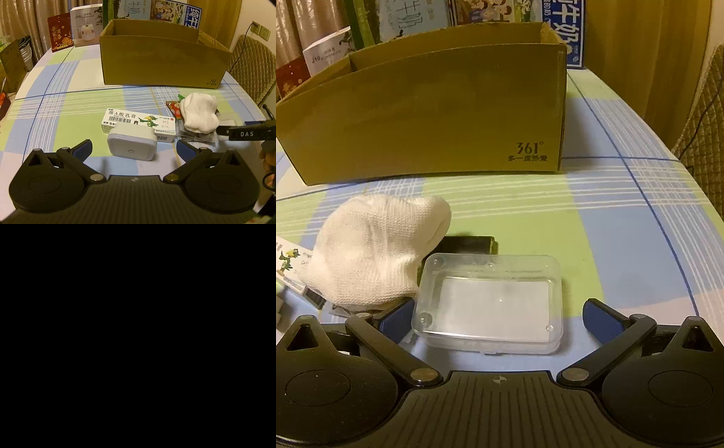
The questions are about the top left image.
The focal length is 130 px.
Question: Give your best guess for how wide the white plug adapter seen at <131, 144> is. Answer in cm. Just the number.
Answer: 6.3

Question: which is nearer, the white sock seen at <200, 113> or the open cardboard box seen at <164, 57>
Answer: white sock

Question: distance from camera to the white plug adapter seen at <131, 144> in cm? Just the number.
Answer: 15.7

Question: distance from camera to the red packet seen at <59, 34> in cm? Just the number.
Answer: 41.7

